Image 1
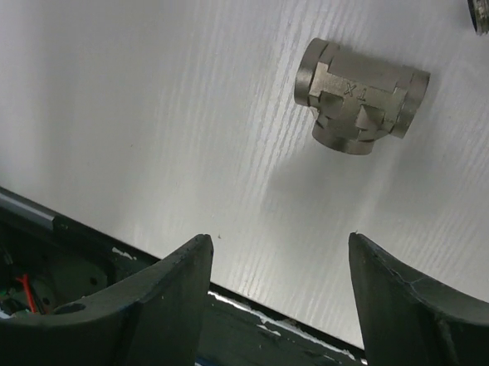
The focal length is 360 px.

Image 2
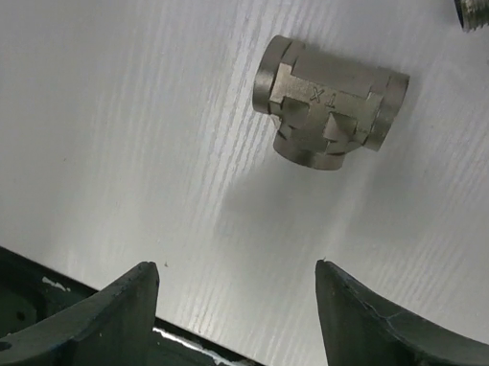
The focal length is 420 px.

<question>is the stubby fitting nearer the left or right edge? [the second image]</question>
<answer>right</answer>
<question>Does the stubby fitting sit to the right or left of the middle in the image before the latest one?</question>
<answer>right</answer>
